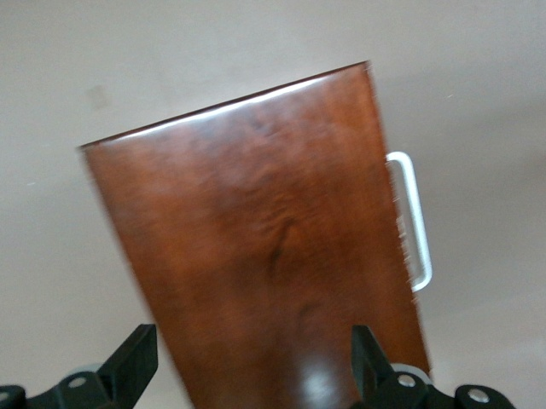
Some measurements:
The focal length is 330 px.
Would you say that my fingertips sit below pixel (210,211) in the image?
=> yes
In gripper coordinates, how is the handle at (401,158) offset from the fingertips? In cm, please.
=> right: 20.0, up: 10.8, forward: 34.7
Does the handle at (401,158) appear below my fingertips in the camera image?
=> no
